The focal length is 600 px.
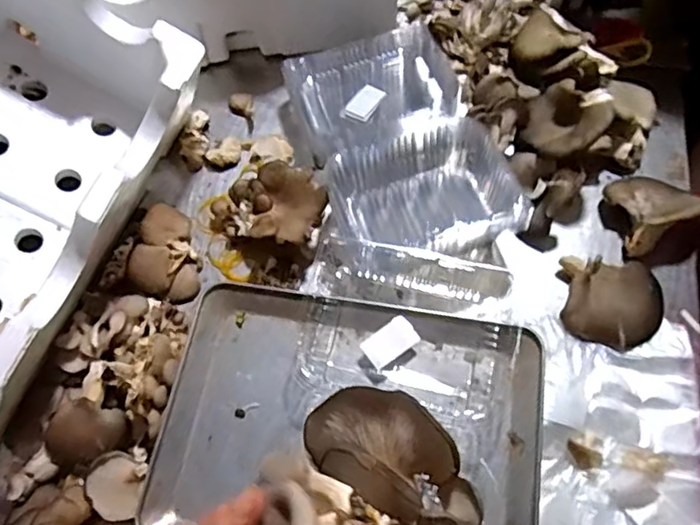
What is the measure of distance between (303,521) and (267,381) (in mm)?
269

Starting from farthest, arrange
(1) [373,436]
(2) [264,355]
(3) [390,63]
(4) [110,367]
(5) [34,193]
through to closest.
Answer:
1. (3) [390,63]
2. (5) [34,193]
3. (4) [110,367]
4. (2) [264,355]
5. (1) [373,436]

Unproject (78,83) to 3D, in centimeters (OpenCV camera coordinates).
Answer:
(-33.4, -22.0, 74.0)

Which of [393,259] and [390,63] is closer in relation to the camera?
[393,259]

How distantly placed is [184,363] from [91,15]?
0.39 metres

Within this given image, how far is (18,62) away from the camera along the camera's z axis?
2.307ft

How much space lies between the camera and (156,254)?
67.5 centimetres

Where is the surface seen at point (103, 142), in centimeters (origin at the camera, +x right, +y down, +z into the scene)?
(-29.9, -14.6, 73.2)

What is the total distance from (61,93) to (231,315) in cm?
38.9

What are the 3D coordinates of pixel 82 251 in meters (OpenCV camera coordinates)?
(-0.261, -0.011, 0.586)

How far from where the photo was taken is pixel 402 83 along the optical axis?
0.75 metres

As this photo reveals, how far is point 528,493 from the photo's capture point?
49.4 centimetres

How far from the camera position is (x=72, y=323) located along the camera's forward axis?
64.6 centimetres

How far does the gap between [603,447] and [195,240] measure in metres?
0.50

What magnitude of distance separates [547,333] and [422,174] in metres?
0.23

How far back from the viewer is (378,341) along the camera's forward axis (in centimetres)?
54.6

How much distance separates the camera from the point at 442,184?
70.7 centimetres

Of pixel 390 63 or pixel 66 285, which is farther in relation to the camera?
pixel 390 63

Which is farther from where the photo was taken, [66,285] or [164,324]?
[164,324]

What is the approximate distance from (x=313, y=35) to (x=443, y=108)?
0.661 ft

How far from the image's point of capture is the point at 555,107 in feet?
2.35

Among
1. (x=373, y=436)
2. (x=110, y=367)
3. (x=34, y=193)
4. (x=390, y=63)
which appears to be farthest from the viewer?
(x=390, y=63)

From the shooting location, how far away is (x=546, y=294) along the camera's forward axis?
668 mm
